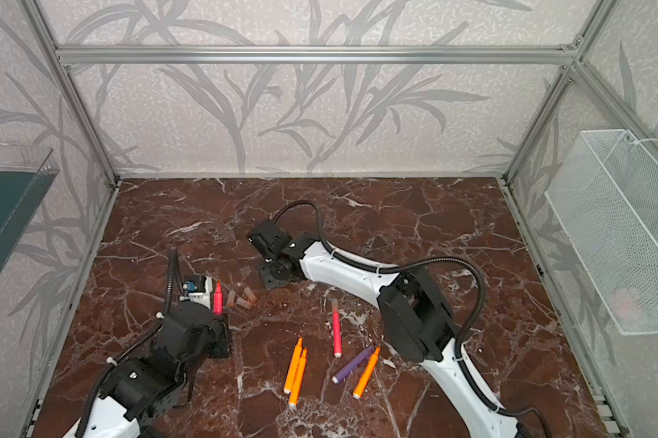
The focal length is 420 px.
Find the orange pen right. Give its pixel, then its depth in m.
(362, 383), 0.849 m
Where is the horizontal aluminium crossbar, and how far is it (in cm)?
(538, 55), 96.8 cm
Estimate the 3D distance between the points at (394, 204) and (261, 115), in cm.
44.6
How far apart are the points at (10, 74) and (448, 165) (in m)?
1.136
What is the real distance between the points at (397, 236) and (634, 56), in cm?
61.7
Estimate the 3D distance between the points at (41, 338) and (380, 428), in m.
0.762
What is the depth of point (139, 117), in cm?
112.7
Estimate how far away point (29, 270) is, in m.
0.911
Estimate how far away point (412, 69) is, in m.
1.024
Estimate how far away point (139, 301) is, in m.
0.982
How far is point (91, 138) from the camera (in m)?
1.125
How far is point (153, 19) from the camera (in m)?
0.920
